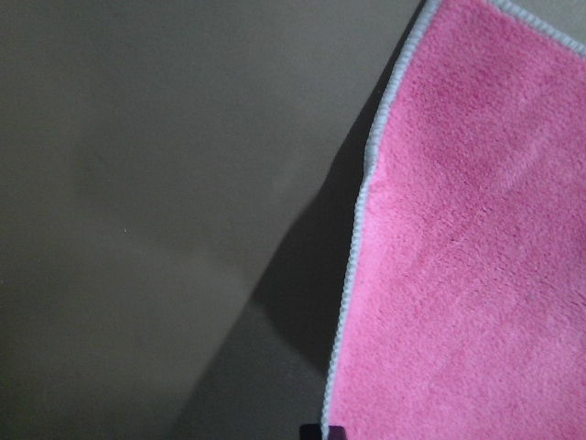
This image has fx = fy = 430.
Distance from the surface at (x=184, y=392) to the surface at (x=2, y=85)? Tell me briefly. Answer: Approximately 17.8 cm.
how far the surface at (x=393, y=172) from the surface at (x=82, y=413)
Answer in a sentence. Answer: I'd say 20.6 cm.
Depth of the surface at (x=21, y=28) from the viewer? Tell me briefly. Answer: Looks like 19.9 cm.
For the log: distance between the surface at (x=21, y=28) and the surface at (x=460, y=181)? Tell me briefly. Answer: About 22.3 cm.
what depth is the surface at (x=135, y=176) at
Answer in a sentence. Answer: It's roughly 21.1 cm from the lens.
